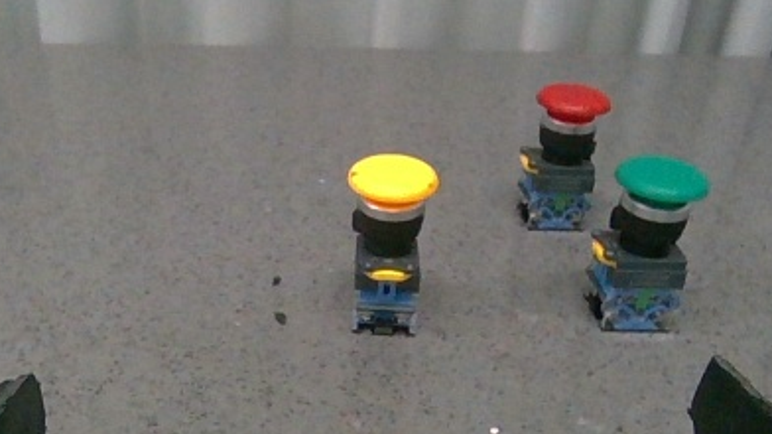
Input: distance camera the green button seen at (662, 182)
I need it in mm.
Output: roughly 332 mm
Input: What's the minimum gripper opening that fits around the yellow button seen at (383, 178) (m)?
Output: roughly 0.037 m
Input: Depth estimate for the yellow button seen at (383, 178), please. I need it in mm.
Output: roughly 329 mm
